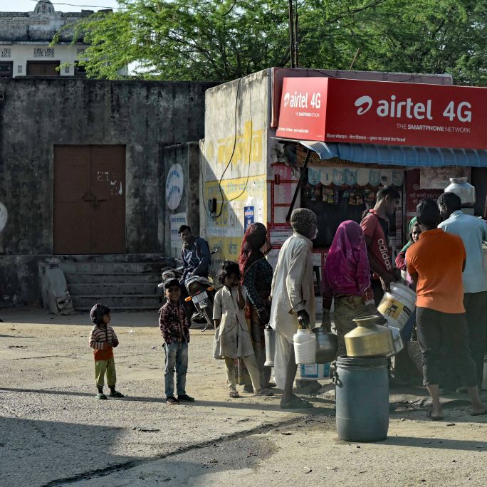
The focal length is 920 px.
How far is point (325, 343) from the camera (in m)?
7.715
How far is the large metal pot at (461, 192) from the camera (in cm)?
932.0
